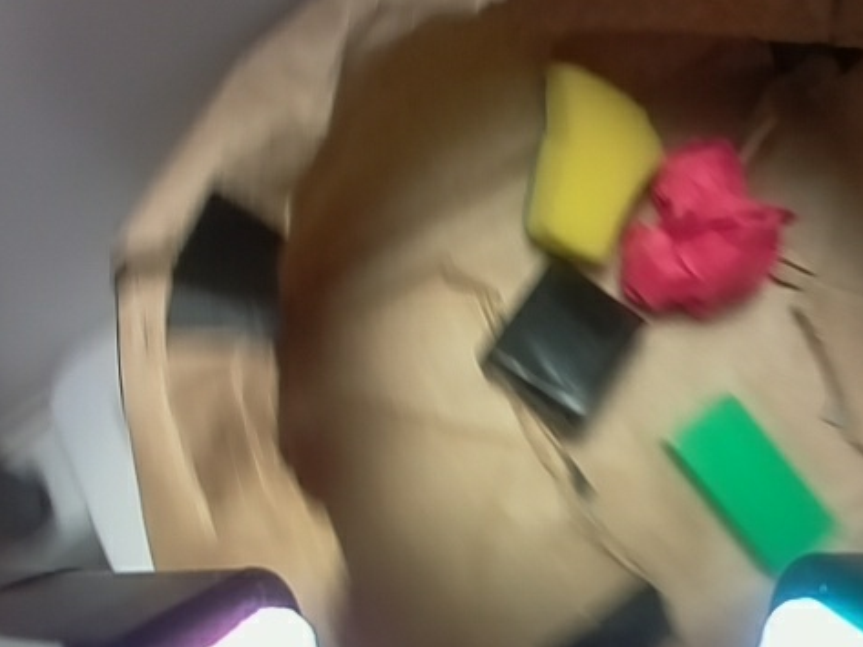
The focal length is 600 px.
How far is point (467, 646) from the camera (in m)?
0.217
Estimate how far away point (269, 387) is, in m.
0.140
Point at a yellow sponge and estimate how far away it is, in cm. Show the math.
Pixel: (601, 148)
Opposite edges: (581, 260), (609, 84)
Size in the image = √((609 − 581)² + (260 − 84)²) = 178 px
True size ≈ 6.1 cm
Depth = focal length × true size / size in the image = 600 × 6.1 / 178 = 20.6 cm
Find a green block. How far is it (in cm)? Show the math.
Pixel: (730, 462)
Opposite edges: (717, 513), (785, 458)
Size in the image = √((785 − 717)² + (513 − 458)²) = 87 px
True size ≈ 3.1 cm
Depth = focal length × true size / size in the image = 600 × 3.1 / 87 = 21.4 cm
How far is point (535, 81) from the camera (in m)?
0.211
